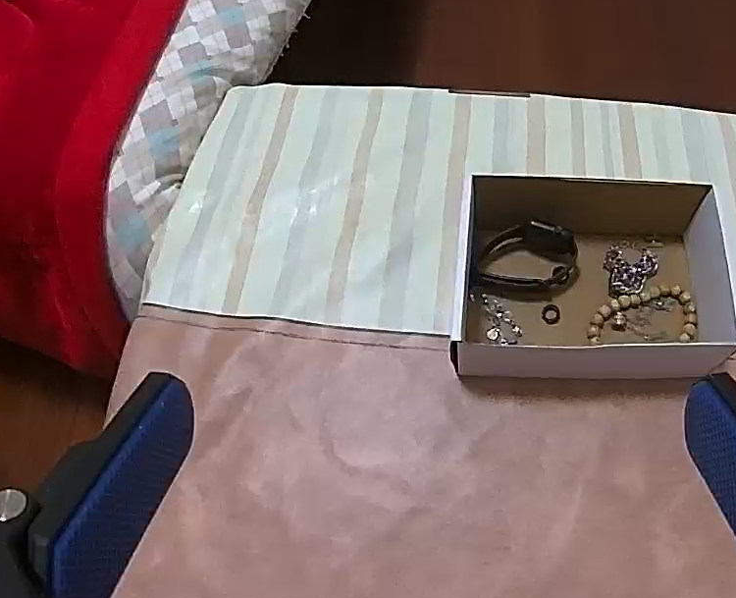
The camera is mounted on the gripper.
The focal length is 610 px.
For this image, determine the depth of the surface at (647, 355). Roughly is fine.

336 mm.

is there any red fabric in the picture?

yes, there's bright red fabric on the left side.

Compared with the surface at (77, 184), is the surface at (443, 449) farther from the camera? Answer yes or no.

No.

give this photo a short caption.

box of bracelets and trinkets on a striped cloth

Compare the surface at (512, 310) with the surface at (521, 510): which one is closer to the camera?

The surface at (521, 510).

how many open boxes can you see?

there's one open box.

Which of the surface at (215, 104) and the worktop located at (412, 517) is the camera farther from?

The surface at (215, 104).

